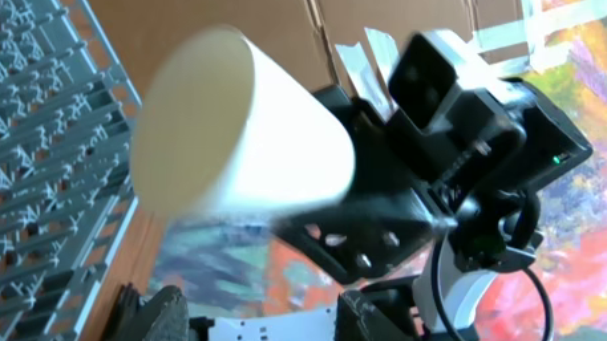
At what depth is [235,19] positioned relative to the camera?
866 mm

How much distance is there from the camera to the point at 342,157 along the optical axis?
0.652 ft

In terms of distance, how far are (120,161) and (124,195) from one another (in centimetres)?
9.0

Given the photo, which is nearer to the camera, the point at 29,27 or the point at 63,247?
the point at 63,247

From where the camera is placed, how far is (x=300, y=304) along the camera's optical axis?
128.8cm

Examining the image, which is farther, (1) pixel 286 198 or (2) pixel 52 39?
(2) pixel 52 39

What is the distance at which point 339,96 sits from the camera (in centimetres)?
27.4

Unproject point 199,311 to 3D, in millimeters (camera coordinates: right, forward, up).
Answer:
(-308, 1268, -416)

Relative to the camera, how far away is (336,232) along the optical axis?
0.688ft

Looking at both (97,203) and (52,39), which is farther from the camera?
(52,39)

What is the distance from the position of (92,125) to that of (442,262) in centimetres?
54.7

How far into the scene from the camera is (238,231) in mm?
1156

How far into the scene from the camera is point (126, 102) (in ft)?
2.377

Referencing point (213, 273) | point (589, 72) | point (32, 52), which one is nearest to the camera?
point (32, 52)

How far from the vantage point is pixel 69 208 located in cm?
55.6

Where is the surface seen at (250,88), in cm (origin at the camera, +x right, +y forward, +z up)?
(-1.8, 14.4, 2.8)

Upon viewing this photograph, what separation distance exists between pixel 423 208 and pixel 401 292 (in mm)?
308

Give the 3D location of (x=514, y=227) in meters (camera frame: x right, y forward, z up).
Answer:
(0.158, 0.341, -0.043)

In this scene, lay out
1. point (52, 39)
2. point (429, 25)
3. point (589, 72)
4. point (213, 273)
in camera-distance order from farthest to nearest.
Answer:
point (213, 273) > point (589, 72) > point (429, 25) > point (52, 39)

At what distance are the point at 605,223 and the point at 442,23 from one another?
0.735m

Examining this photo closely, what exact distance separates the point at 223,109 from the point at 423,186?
0.132 meters

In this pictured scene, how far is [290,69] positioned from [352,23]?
161 millimetres

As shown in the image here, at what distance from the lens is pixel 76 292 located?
1.480 feet
